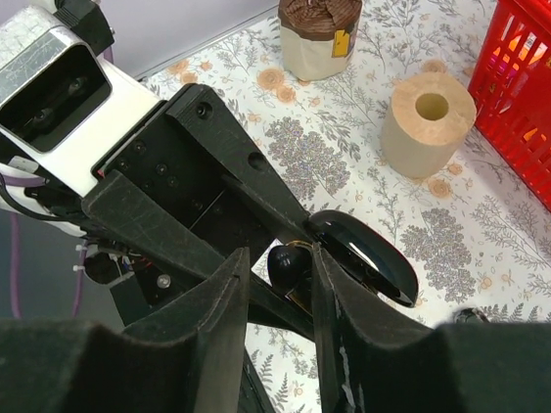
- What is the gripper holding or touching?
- The gripper's fingers are at a glossy black object with a rounded, open lid-like part.
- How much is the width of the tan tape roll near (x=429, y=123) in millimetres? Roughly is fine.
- 102 millimeters
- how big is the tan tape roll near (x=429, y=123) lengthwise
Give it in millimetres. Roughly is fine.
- 143 millimeters
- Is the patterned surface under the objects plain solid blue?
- No, it is a pale surface with a floral and leafy pattern.
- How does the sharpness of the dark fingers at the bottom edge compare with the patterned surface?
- The dark fingers at the bottom look blurrier than the patterned surface, which is fairly clear.
